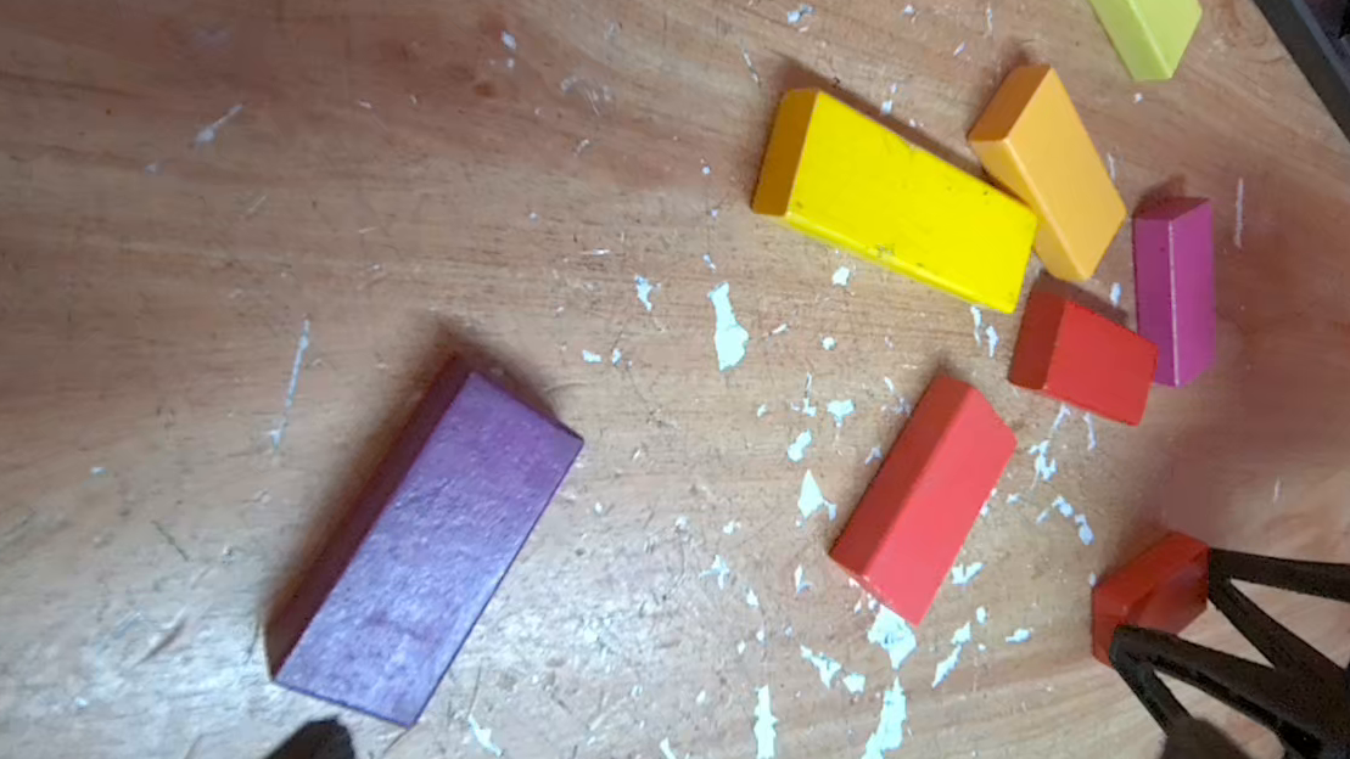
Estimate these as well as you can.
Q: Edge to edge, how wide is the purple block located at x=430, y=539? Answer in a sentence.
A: The width of the purple block located at x=430, y=539 is 3.3 centimetres.
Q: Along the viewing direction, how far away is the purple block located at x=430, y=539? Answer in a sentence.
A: From the viewpoint of this photo, the purple block located at x=430, y=539 is 15.0 centimetres away.
